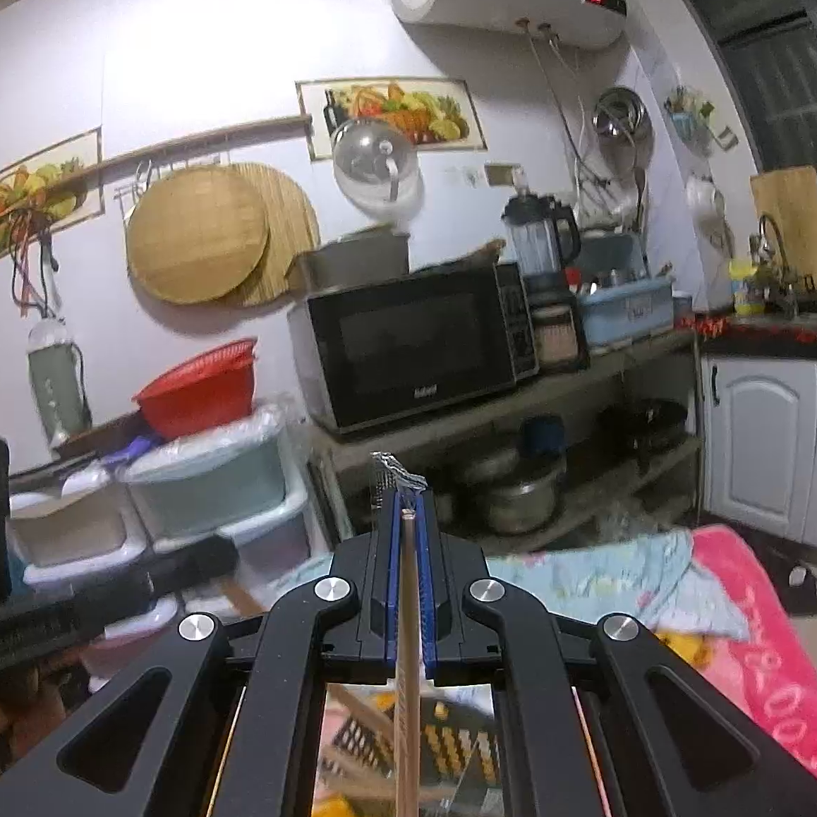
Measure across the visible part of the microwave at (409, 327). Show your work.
Actual span ≈ 26.0 cm
Edges: (399, 278), (428, 410)
Apparent span = √((428 - 399)² + (410 - 278)²) = 135 px
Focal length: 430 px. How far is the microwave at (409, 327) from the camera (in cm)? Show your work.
Distance from the camera = focal length · actual span / apparent span = 430 · 26.0 / 135 = 82.8 cm
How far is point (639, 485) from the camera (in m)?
1.076
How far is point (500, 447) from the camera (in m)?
1.079
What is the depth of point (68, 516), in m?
0.647
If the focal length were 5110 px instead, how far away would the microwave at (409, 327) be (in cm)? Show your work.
Distance from the camera = focal length · actual span / apparent span = 5110 · 26.0 / 135 = 984.1 cm
